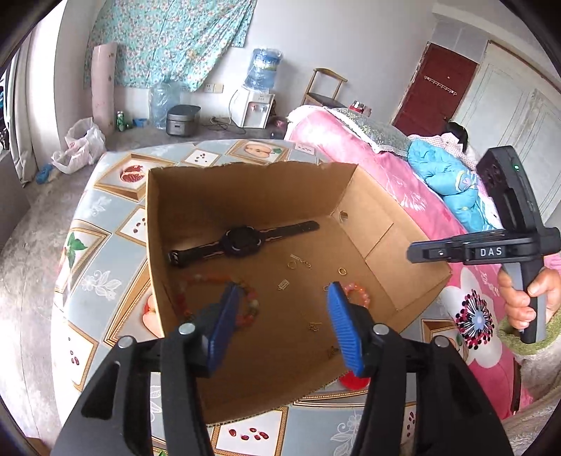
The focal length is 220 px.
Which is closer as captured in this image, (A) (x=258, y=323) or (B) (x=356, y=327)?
(B) (x=356, y=327)

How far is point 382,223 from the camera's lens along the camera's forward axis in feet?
0.95

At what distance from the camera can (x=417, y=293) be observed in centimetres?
24.7

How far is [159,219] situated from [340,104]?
2.21m

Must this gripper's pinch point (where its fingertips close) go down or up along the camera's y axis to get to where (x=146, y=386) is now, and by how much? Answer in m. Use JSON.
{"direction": "down", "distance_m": 0.021}

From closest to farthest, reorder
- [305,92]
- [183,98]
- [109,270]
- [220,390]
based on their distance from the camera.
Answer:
[220,390] → [109,270] → [183,98] → [305,92]

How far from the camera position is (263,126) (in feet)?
5.78

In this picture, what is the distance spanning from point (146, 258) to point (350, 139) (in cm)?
65.3

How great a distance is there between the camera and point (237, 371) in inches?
7.01

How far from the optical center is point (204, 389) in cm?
15.6

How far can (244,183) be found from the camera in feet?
0.80

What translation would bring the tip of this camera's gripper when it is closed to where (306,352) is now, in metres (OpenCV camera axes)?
(0.029, 0.092, 0.080)

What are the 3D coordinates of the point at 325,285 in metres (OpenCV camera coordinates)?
(0.060, 0.065, 0.277)

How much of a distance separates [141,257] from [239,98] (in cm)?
180.0

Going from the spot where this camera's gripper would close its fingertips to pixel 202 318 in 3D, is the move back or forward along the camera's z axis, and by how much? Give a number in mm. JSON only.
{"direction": "back", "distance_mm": 50}

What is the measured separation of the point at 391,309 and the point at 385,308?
1.2 centimetres

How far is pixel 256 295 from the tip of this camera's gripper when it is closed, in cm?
11.8

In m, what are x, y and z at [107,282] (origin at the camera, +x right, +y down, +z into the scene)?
(-0.203, 0.054, 0.189)

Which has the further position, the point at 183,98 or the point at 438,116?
the point at 438,116

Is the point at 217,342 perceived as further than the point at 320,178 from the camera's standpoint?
No

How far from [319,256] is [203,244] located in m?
0.16

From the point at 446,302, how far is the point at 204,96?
2.04 metres

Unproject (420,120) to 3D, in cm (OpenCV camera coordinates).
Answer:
(184.3, -153.3, 209.6)

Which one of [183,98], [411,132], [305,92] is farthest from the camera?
[411,132]

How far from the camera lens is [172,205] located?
0.21 m

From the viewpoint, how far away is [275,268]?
27.3 cm

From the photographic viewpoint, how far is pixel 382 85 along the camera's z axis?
6.390ft
